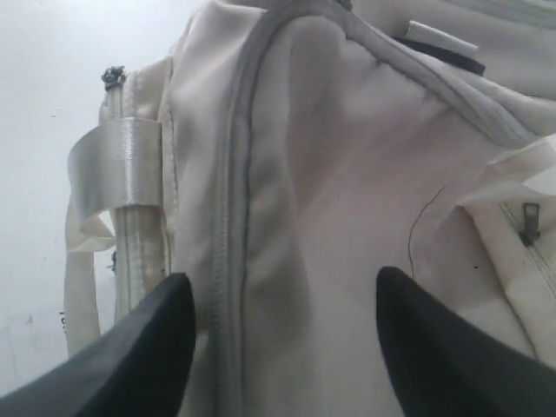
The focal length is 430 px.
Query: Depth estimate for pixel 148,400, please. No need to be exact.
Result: 8 centimetres.
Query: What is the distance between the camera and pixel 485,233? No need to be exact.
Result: 34 centimetres.
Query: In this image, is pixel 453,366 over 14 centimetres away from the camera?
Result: No.
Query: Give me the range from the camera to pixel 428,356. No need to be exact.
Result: 8 centimetres.
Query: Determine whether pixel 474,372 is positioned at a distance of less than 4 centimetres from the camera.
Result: No.
